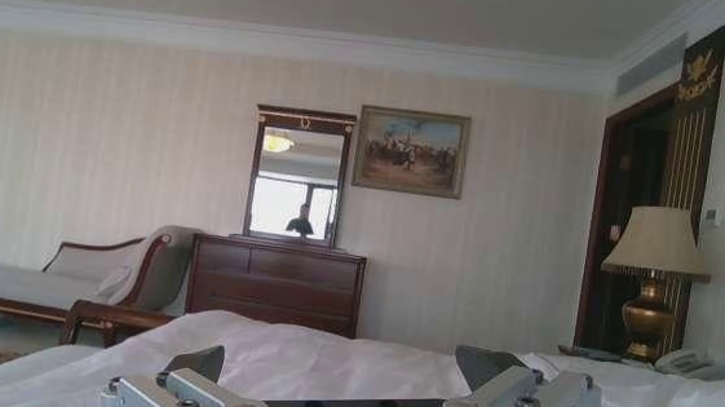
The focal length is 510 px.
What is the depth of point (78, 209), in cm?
388.8
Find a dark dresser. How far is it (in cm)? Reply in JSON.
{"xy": [299, 283], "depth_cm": 330.2}
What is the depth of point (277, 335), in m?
1.593
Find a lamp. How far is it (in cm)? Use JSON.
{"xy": [654, 251], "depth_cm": 226.2}
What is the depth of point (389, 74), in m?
3.725
